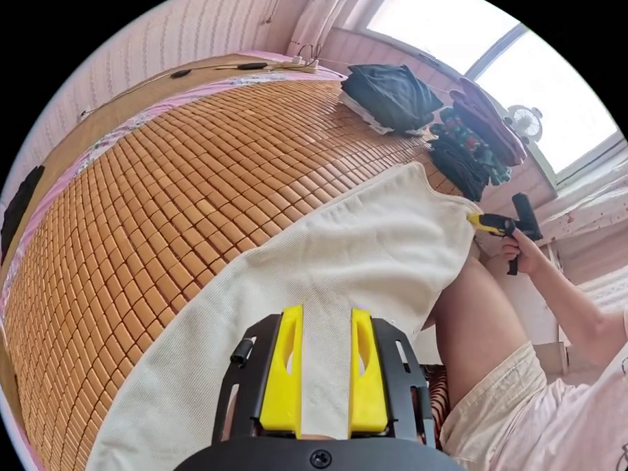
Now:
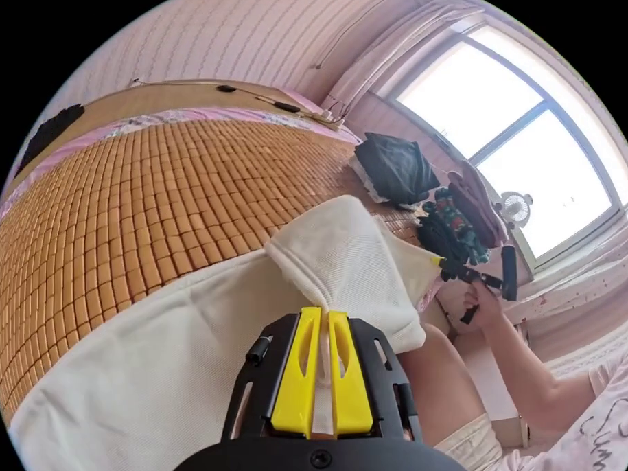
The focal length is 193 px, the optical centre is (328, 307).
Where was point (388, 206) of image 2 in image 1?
[394, 135]
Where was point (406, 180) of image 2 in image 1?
[407, 106]
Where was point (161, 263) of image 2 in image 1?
[186, 261]
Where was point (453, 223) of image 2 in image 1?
[467, 143]
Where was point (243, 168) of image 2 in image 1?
[232, 138]
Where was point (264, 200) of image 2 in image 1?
[265, 162]
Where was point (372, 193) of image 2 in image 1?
[374, 126]
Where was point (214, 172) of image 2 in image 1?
[204, 153]
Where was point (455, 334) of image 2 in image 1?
[487, 257]
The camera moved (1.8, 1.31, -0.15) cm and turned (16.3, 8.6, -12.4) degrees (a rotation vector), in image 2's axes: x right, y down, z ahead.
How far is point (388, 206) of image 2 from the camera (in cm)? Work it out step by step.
In image 1: (394, 135)
Lens distortion: too large to triangulate
Estimated depth ≈ 66.9 cm
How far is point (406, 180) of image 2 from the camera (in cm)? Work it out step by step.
In image 1: (407, 106)
Lens distortion: too large to triangulate
Estimated depth ≈ 58.6 cm
